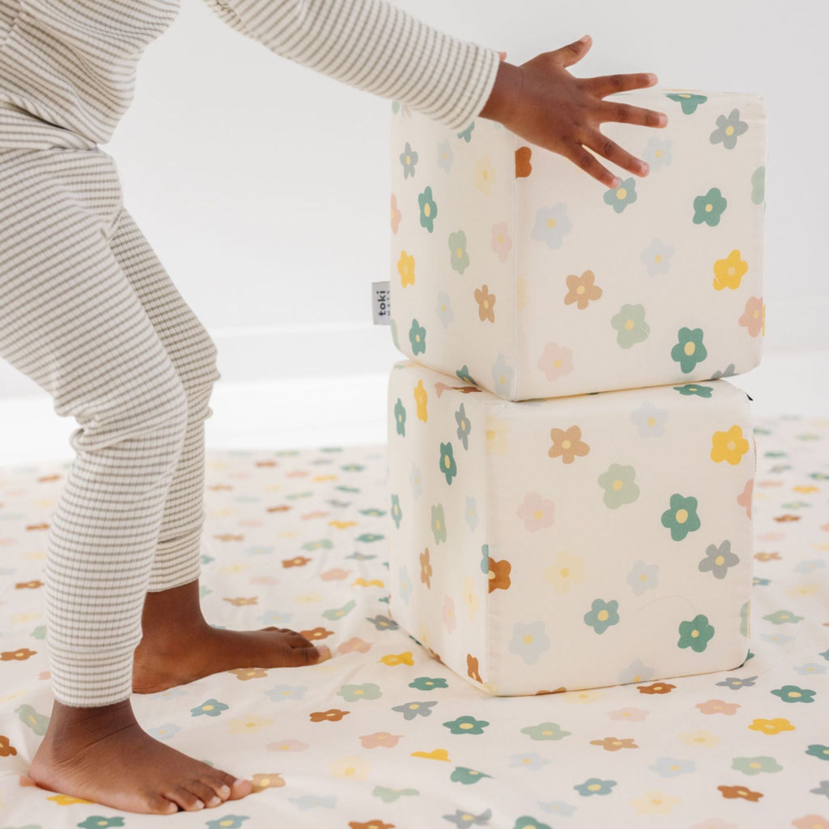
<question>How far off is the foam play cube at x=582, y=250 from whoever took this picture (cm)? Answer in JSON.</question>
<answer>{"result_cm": 105.4}</answer>
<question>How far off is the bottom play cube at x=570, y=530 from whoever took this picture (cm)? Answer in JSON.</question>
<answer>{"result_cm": 108.9}</answer>
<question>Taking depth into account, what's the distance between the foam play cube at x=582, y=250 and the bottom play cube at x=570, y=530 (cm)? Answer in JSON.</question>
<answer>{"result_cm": 18.8}</answer>
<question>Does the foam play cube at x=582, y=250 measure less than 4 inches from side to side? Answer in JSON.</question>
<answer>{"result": false}</answer>
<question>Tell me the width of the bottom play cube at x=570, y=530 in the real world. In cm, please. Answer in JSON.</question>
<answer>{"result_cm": 20.3}</answer>
